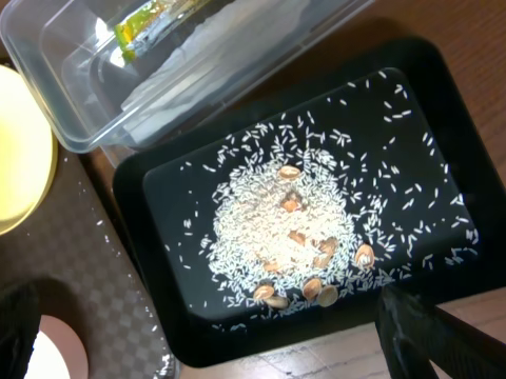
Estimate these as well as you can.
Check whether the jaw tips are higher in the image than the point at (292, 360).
yes
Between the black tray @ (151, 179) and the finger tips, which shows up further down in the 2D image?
the finger tips
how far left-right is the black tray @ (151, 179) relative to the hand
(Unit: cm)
5.2 cm left
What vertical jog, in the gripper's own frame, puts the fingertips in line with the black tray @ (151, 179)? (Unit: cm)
5.8 cm down
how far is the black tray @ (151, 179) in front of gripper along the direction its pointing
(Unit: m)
0.230 m
